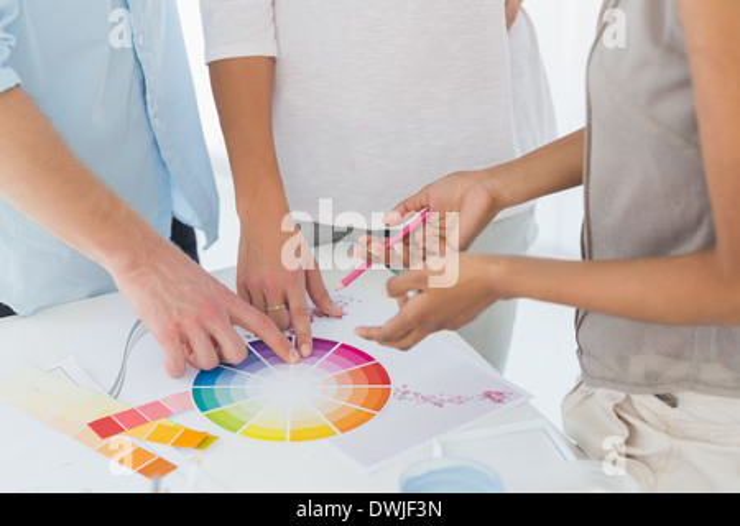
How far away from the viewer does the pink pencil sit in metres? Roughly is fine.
approx. 1.3 m
